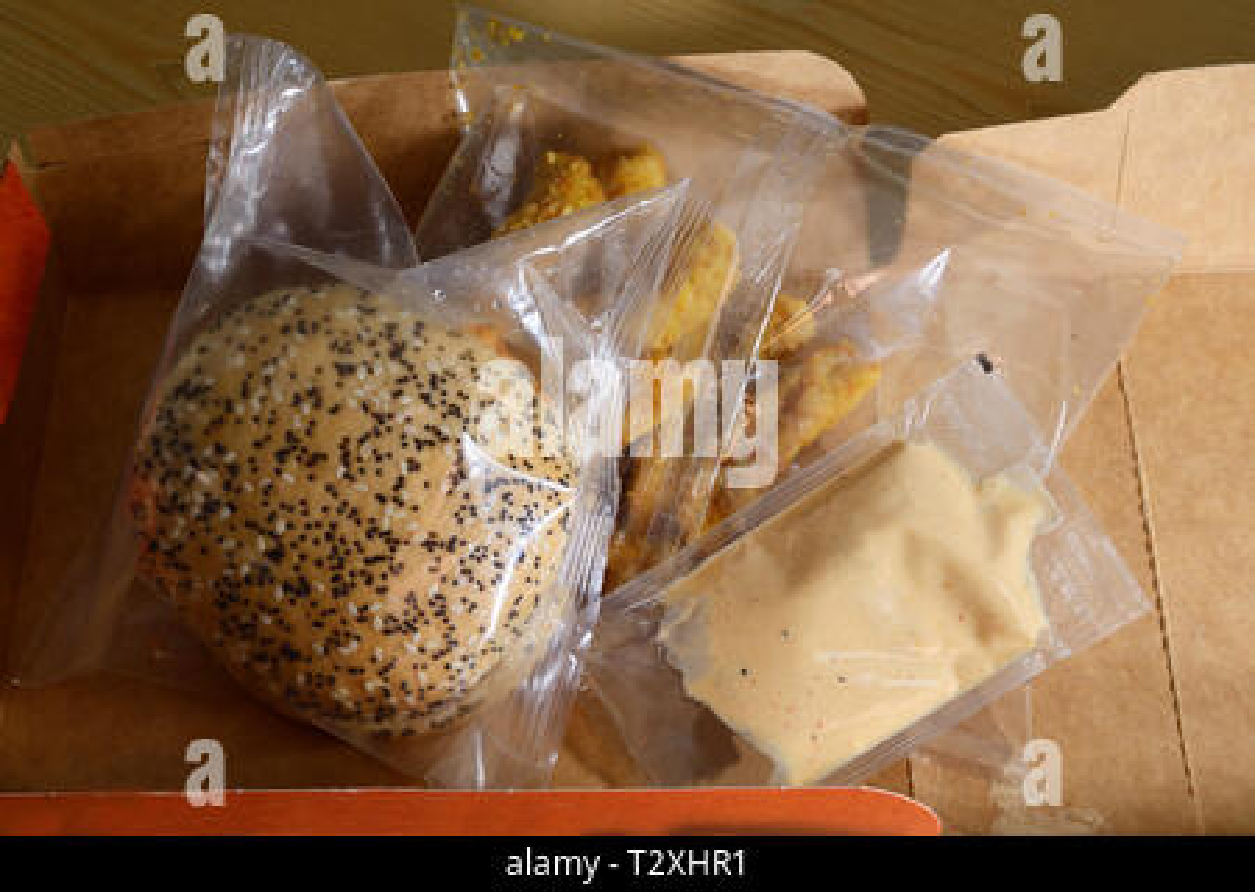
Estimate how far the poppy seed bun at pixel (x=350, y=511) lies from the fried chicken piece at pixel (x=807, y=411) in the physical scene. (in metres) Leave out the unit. 0.120
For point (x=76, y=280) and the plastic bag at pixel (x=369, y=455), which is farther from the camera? point (x=76, y=280)
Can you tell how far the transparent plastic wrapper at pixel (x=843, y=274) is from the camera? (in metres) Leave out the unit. 0.436
